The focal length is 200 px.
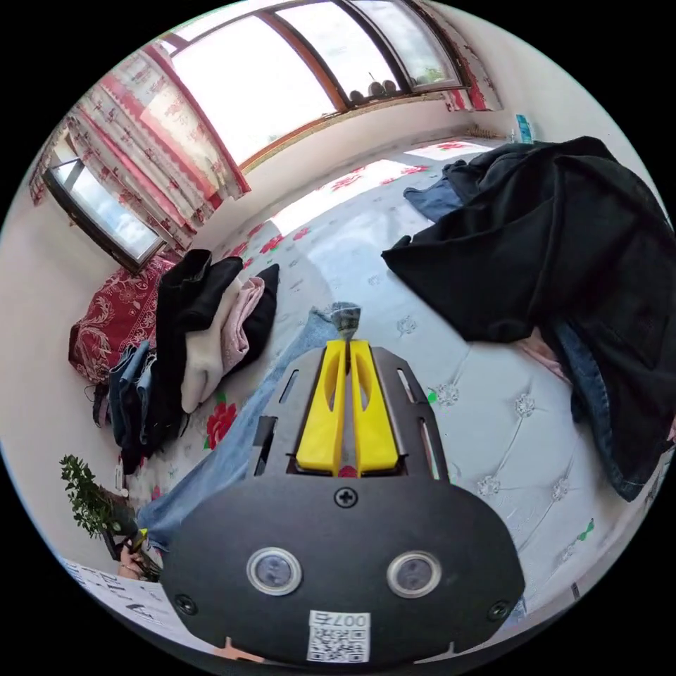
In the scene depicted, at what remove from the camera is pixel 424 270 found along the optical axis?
34.8cm

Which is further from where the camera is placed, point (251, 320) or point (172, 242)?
point (172, 242)

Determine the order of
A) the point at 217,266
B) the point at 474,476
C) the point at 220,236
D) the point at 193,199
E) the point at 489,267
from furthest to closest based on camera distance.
the point at 220,236
the point at 193,199
the point at 217,266
the point at 489,267
the point at 474,476

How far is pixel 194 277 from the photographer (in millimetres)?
361

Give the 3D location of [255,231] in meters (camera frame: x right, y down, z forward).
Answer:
(-0.523, -0.709, 1.058)

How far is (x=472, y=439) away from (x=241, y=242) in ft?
4.538

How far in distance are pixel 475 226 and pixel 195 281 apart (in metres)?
0.587

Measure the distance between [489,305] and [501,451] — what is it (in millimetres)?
216

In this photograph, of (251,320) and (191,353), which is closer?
(191,353)

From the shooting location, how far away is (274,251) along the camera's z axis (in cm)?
75.0

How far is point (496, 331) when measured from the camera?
0.246m

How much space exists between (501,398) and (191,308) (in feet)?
1.756

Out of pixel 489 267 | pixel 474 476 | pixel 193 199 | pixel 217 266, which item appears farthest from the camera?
pixel 193 199

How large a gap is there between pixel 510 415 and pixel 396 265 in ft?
1.092

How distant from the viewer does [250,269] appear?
2.524 ft

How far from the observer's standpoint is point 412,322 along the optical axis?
33.3 centimetres

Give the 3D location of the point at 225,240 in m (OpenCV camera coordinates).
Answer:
(-0.842, -0.777, 1.216)

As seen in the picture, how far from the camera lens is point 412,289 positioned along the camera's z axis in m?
0.358

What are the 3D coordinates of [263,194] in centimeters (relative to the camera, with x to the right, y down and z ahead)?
(-51.6, -102.7, 107.3)

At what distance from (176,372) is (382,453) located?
21.84 inches

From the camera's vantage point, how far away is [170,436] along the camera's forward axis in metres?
0.457

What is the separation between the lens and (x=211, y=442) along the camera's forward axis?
1.340 feet
